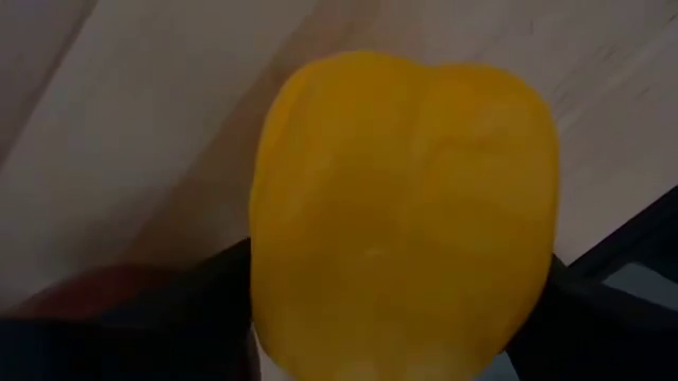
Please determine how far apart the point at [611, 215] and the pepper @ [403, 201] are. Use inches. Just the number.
5

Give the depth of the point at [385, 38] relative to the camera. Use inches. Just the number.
4

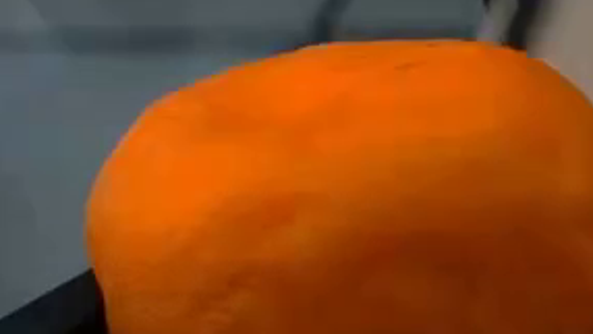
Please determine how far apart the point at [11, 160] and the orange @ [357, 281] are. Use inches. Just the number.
102

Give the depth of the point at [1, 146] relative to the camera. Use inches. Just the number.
100

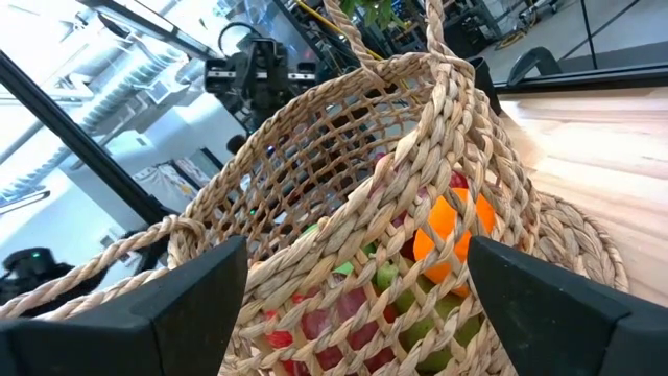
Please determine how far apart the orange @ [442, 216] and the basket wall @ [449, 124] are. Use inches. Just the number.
2

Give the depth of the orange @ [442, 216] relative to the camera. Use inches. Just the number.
7

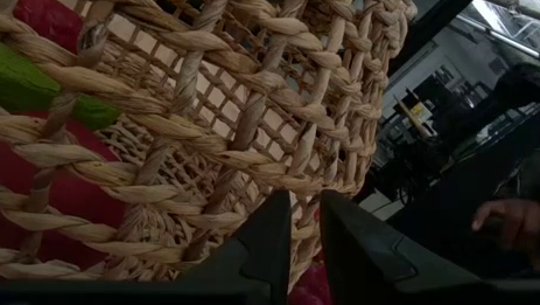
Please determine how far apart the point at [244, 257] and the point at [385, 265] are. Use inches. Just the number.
1

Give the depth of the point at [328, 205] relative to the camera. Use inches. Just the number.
4

